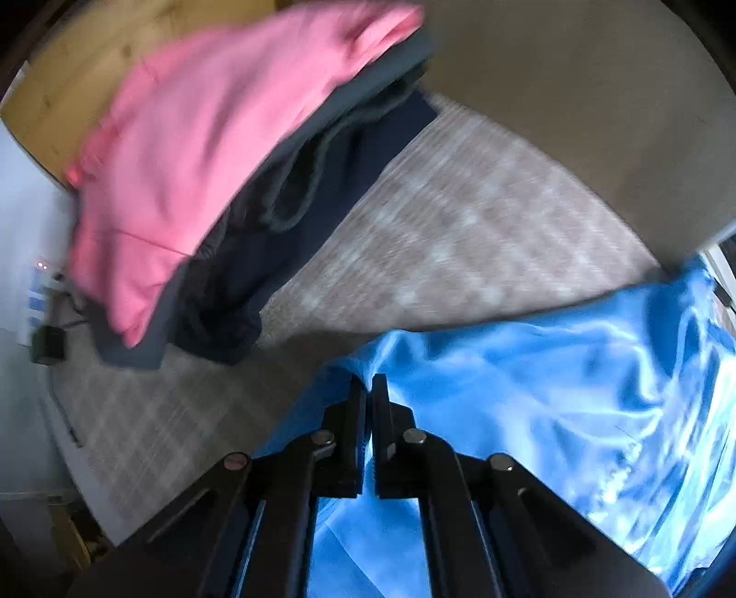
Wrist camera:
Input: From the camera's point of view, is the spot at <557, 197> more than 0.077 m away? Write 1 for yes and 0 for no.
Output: 1
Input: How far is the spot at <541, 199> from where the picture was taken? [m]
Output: 0.180 m.
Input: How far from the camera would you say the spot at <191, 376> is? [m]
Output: 0.175 m.
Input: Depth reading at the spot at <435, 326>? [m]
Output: 0.168 m.
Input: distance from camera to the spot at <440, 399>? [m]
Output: 0.161 m.
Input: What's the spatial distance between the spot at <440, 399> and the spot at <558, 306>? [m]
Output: 0.102 m.
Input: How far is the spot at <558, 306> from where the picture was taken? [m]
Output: 0.162 m.
